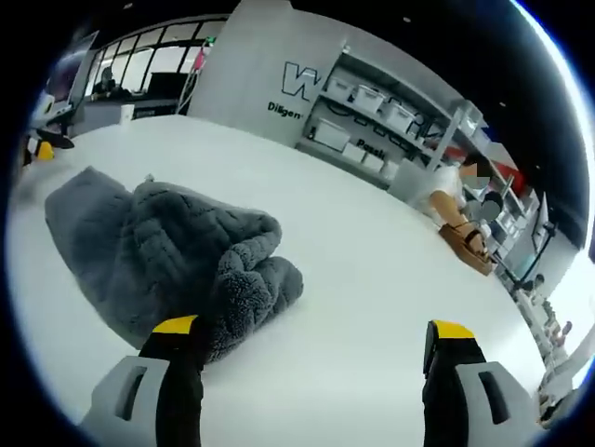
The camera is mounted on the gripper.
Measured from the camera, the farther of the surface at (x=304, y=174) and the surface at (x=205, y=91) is the surface at (x=205, y=91).
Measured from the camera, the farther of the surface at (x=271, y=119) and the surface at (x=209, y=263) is the surface at (x=271, y=119).
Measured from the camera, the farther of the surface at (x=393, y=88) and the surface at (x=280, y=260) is the surface at (x=393, y=88).
